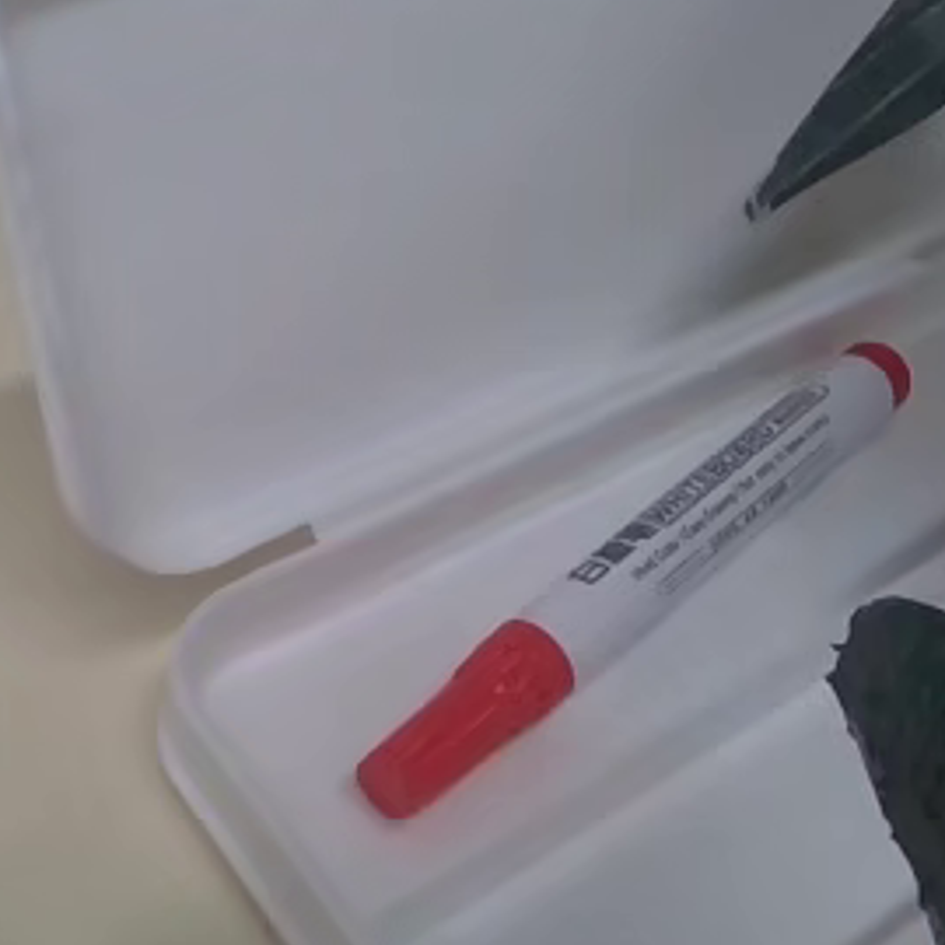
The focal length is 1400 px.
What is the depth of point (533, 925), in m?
0.18
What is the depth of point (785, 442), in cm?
23.5
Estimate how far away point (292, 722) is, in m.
0.20
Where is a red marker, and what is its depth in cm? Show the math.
Location: (624, 589)
Edges: (606, 544), (664, 614)
Span in the image = sqrt((664 - 606)**2 + (614 - 544)**2) = 91 px
Actual span ~ 1.4 cm
Depth = focal length * actual span / span in the image = 1400 * 1.4 / 91 = 21.5 cm
